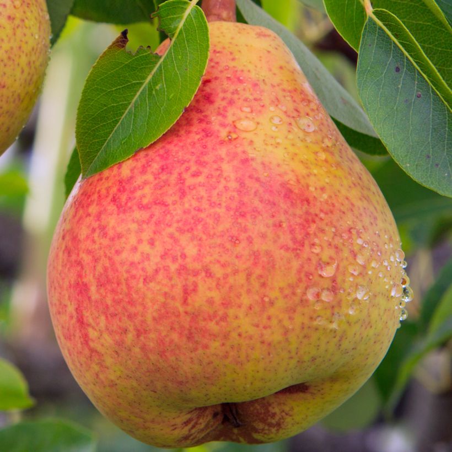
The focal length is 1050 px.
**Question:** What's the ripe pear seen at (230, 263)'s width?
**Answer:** 79 mm

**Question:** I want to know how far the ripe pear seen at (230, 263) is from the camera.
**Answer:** 225 mm

